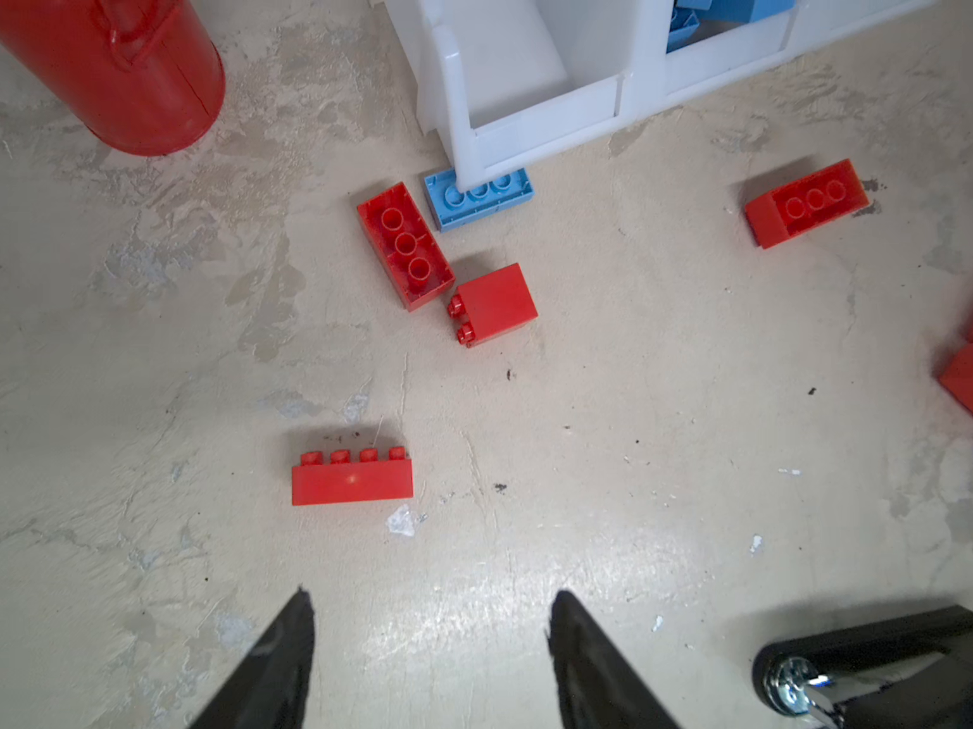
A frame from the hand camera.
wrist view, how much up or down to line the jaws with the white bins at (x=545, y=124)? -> up by 3.7 inches
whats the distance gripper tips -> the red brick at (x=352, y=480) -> 5.4 inches
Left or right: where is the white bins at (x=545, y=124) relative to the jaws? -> right
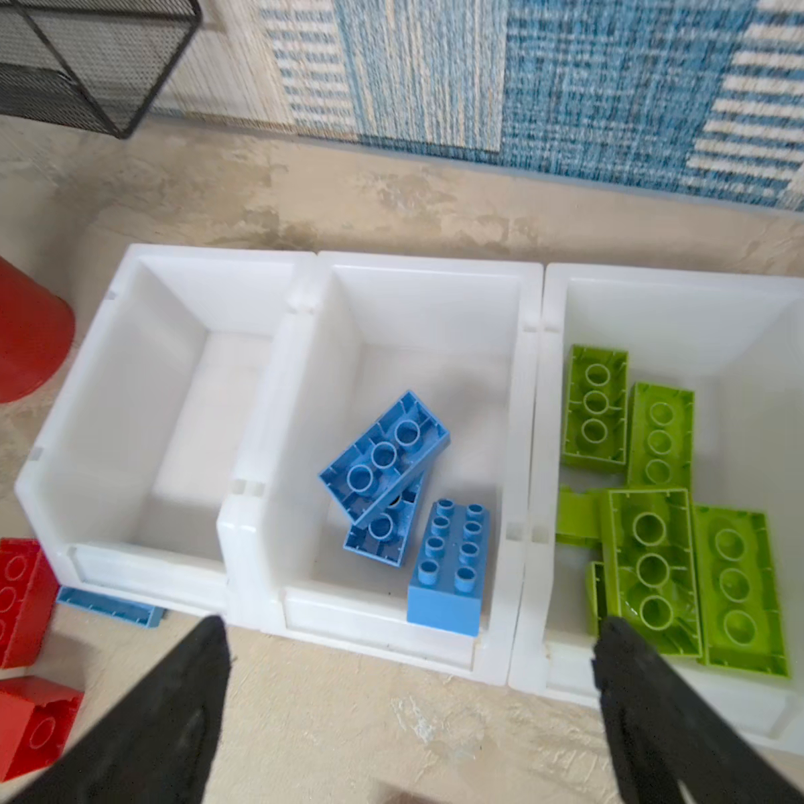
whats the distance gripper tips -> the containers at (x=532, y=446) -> 4.5 inches
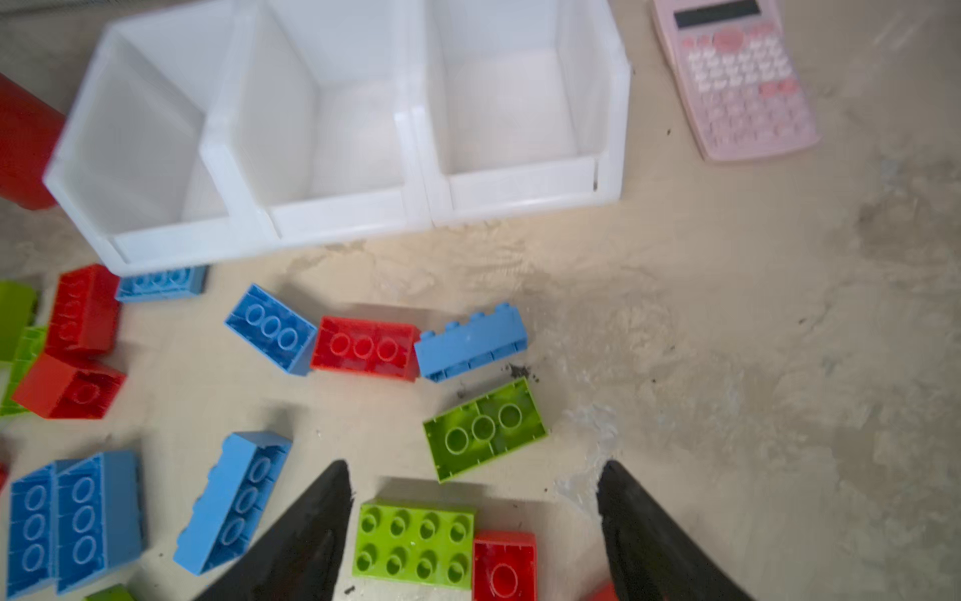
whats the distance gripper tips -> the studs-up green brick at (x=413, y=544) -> 4.6 inches
